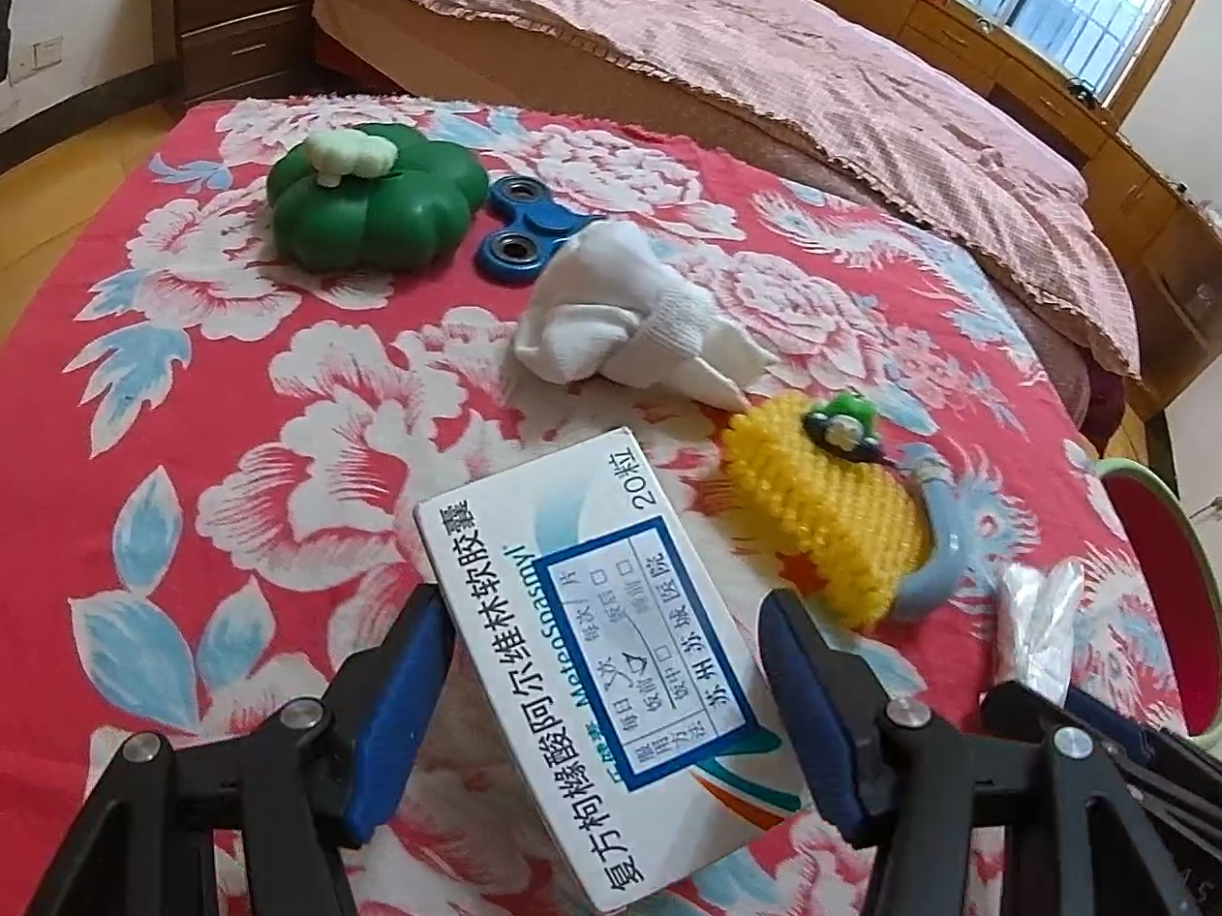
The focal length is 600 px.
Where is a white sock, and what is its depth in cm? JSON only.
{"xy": [620, 315], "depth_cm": 17.8}
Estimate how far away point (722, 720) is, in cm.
10.1
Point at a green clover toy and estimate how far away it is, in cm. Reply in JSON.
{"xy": [373, 204], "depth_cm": 19.4}
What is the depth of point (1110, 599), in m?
0.220
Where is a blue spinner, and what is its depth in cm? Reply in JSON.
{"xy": [522, 229], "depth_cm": 23.7}
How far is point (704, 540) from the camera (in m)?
0.180
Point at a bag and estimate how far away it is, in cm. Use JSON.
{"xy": [1036, 616], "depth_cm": 16.5}
